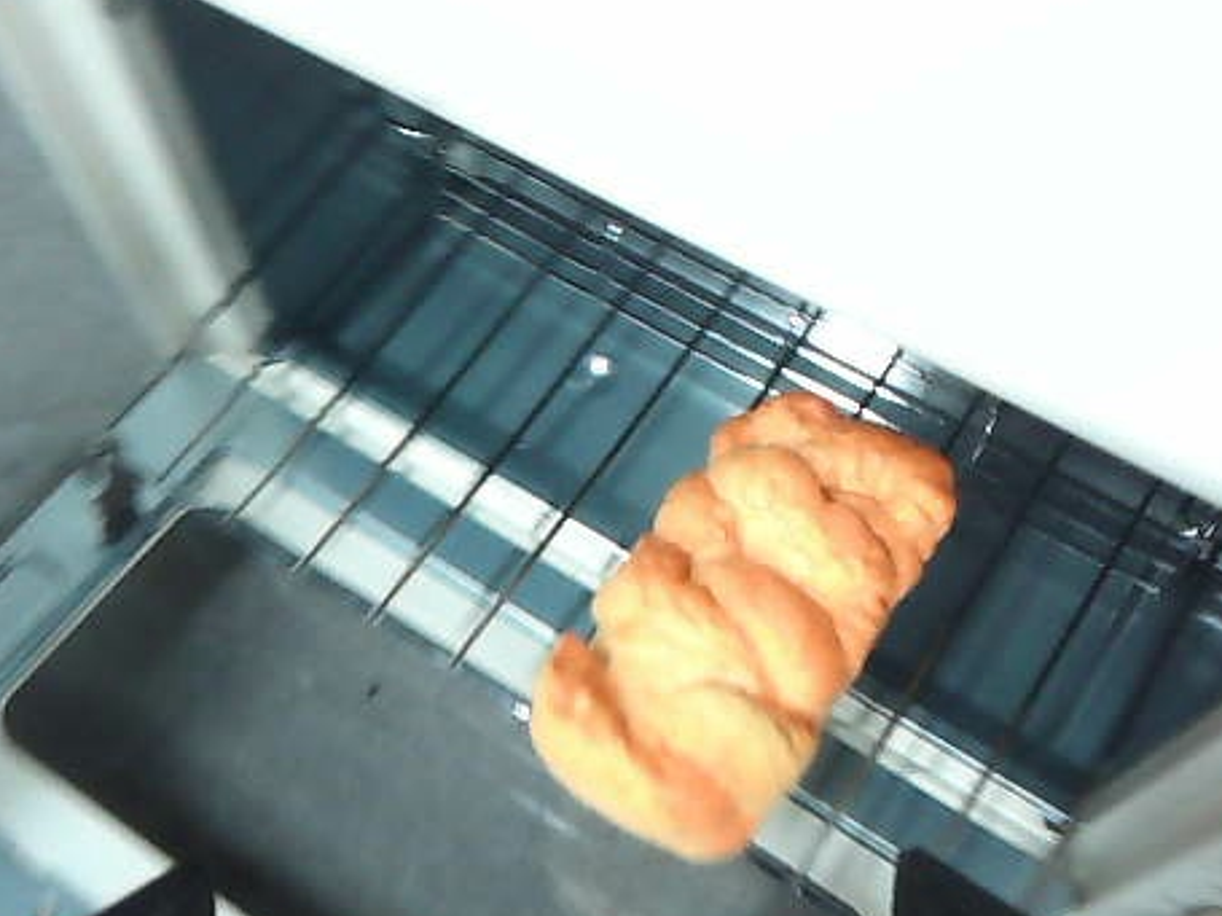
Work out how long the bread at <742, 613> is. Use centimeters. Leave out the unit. 10
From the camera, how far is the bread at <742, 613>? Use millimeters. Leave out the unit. 235
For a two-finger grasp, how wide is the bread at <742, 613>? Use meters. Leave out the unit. 0.05
